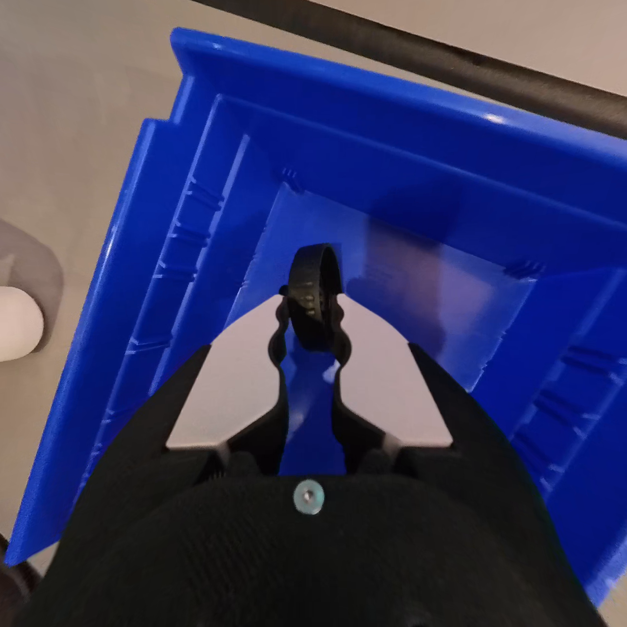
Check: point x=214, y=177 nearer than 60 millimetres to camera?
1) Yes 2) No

2)

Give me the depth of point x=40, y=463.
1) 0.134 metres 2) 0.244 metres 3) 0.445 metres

1)

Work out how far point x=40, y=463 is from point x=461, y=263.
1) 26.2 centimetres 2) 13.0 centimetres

1)

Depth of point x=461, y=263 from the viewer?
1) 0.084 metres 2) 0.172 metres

2)

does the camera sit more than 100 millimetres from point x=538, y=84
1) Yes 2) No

1)

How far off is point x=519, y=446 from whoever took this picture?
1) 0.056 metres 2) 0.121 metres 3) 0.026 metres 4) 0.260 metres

2)

